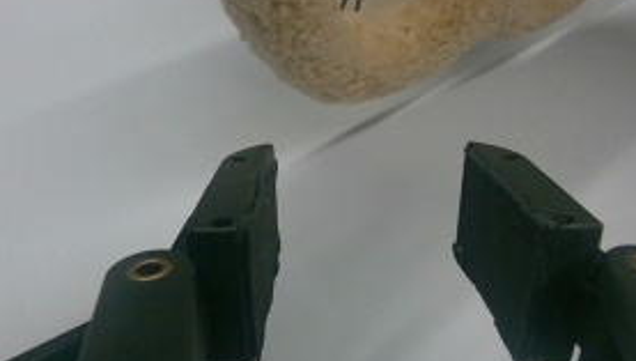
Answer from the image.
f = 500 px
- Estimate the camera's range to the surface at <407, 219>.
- 190 mm
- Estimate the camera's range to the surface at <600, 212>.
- 206 mm
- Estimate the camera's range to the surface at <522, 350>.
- 85 mm
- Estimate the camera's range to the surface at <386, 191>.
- 197 mm
